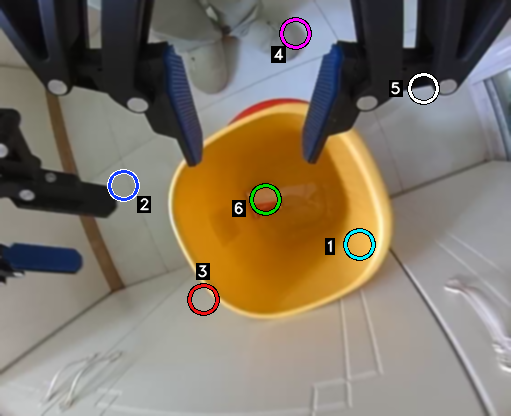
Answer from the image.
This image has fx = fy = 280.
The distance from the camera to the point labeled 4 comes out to 67.7 centimeters.
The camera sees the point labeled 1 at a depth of 32.6 centimeters.
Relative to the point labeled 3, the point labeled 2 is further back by 41.5 centimeters.
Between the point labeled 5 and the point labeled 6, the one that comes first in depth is the point labeled 6.
